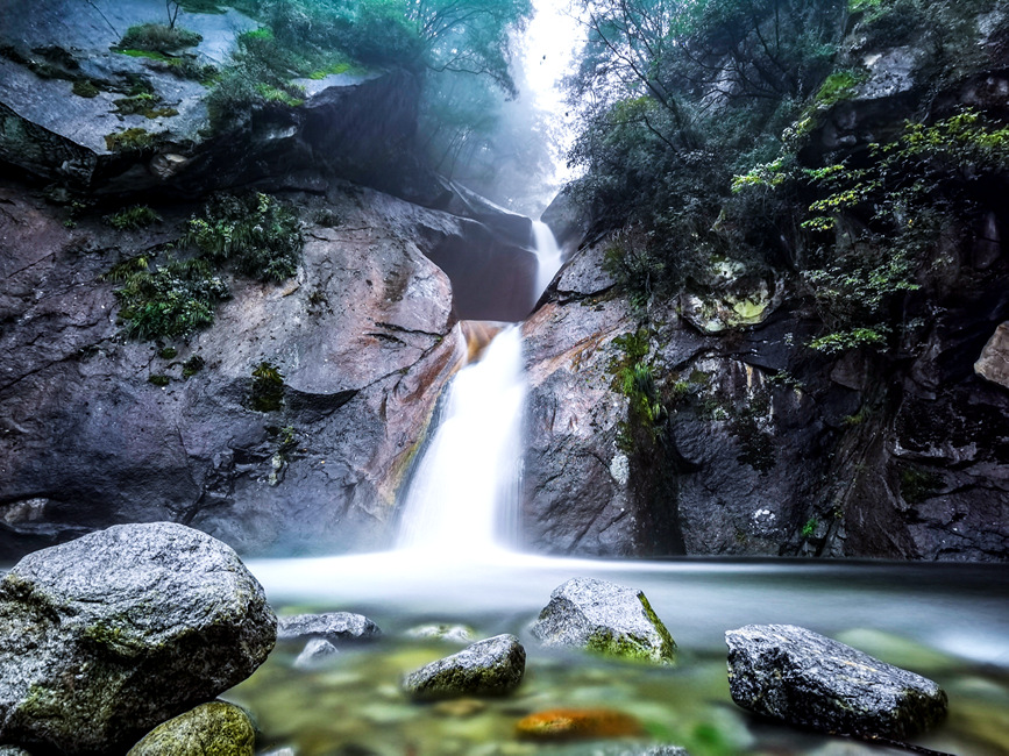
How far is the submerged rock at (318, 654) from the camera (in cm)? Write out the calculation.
Edge pixels: (293, 665), (332, 643)
Actual size: about 27.9 cm
Size in the image = sqrt((332 - 293)^2 + (665 - 643)^2) = 45 px
Focal length: about 510 px
Distance from the camera = focal length * actual size / size in the image = 510 * 27.9 / 45 = 316.2 cm
